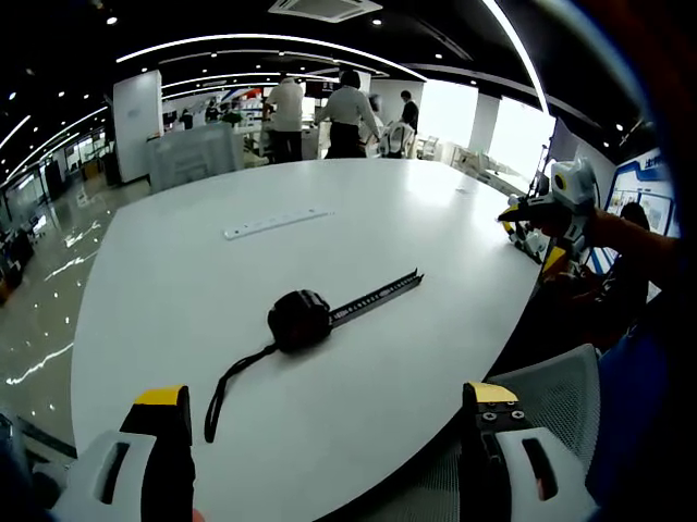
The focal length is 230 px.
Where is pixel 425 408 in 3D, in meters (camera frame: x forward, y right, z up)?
(0.263, 0.125, -0.184)

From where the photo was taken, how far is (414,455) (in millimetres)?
213

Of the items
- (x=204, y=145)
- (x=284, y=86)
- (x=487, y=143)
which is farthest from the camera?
(x=487, y=143)

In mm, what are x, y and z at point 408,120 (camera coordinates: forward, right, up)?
(2916, 1180, 2467)

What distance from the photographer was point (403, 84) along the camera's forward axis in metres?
4.02

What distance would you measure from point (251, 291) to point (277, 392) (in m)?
0.19

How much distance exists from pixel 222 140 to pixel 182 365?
1054mm

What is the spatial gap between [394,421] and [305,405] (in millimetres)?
119

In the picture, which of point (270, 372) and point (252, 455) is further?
point (270, 372)

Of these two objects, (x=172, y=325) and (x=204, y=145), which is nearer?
(x=172, y=325)

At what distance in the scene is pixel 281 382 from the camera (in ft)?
0.93

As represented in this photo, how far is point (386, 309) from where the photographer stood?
0.39 metres

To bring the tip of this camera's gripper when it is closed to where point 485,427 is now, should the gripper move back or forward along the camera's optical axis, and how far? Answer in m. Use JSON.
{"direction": "back", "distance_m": 0.057}

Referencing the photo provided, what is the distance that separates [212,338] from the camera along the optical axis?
0.32 meters

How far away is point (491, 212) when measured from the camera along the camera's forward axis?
0.88m

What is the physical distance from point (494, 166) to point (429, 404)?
4.21 m

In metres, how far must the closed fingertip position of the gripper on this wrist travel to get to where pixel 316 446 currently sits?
0.18

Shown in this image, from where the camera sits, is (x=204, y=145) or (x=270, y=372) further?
(x=204, y=145)

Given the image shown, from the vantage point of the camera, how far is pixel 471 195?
1.03 meters

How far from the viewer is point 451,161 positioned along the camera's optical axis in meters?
3.94

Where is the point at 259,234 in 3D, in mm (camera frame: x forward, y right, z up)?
(537, -182, 100)

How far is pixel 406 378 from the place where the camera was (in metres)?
0.30

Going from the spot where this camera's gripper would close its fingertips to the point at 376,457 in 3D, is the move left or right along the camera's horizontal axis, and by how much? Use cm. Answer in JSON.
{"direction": "right", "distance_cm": 4.7}

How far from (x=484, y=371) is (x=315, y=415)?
0.28 metres

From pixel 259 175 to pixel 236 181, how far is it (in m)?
0.11

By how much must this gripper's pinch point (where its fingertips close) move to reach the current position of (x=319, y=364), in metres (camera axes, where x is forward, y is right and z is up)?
(0.193, -0.025, -0.067)

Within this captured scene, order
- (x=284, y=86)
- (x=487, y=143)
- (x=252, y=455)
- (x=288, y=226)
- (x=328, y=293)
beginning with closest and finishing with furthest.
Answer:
(x=252, y=455) → (x=328, y=293) → (x=288, y=226) → (x=284, y=86) → (x=487, y=143)
